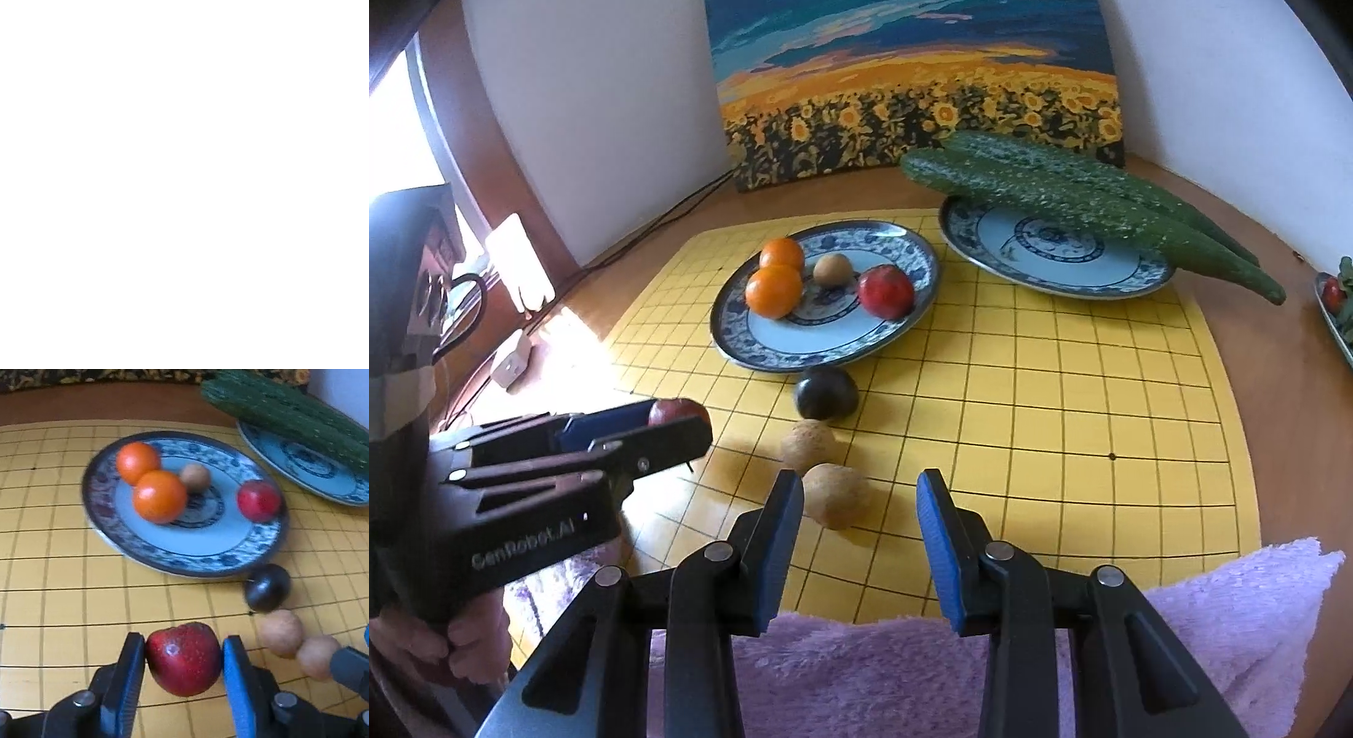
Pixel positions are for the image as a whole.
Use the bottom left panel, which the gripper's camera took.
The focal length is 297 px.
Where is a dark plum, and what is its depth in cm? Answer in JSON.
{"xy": [266, 588], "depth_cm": 15.6}
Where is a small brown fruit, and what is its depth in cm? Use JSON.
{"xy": [194, 477], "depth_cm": 19.8}
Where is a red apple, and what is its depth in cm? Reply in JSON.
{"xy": [184, 658], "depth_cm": 10.7}
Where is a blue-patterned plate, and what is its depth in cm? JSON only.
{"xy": [222, 550], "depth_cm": 18.7}
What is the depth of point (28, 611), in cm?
14.4
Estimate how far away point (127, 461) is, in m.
0.18
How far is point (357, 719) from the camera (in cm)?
6.5
